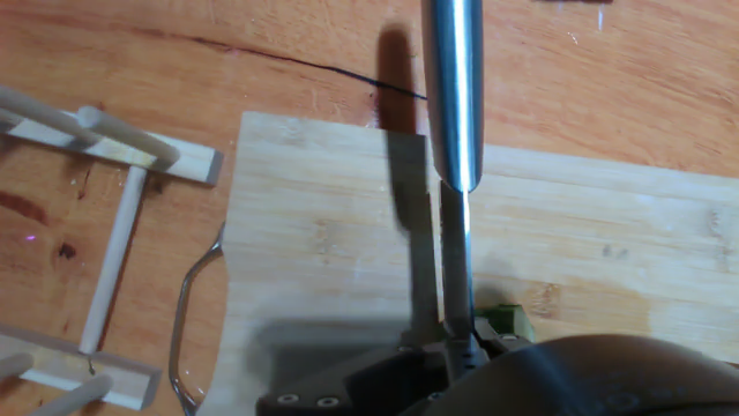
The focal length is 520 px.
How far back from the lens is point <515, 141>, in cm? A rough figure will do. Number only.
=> 33
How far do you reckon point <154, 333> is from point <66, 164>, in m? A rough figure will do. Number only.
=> 0.12
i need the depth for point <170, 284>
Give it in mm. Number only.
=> 317
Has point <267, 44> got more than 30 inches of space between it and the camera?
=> No.
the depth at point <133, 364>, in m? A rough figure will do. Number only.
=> 0.30
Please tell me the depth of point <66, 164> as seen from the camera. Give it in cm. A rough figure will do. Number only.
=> 32
